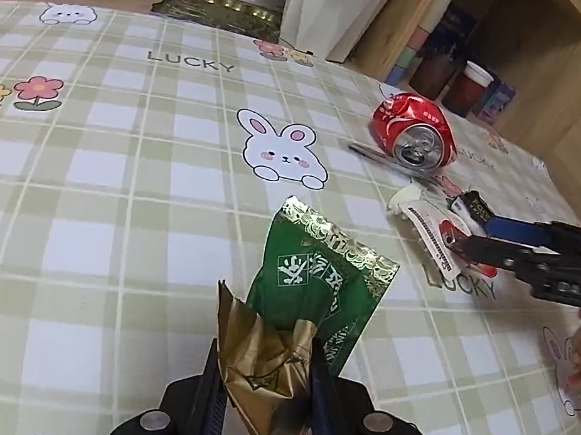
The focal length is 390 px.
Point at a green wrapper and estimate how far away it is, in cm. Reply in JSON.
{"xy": [311, 291], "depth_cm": 13.1}
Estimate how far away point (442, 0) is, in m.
0.498
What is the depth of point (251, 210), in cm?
24.6
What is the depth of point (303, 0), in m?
0.501
